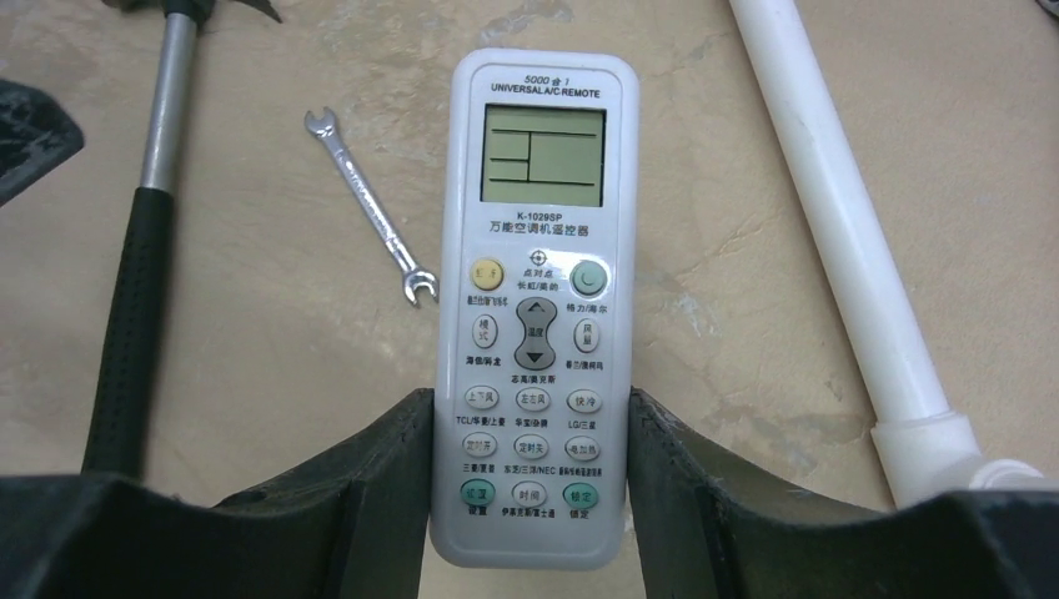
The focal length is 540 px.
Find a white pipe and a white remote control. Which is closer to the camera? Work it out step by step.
White pipe: pixel (932, 458), depth ≈ 19.8 cm
White remote control: pixel (538, 243), depth ≈ 13.3 cm
Compare the depths: 13.3 < 19.8
Closer to the camera: white remote control
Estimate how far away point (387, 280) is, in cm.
23.9
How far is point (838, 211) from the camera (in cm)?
22.6
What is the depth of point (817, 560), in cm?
4.8
